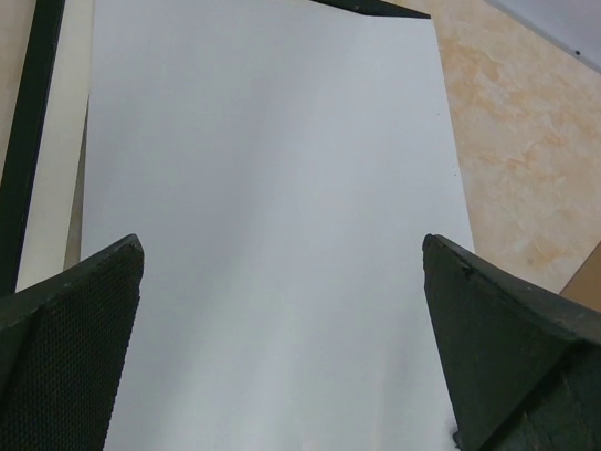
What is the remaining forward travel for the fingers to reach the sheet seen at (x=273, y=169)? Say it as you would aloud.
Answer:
Seventeen centimetres.
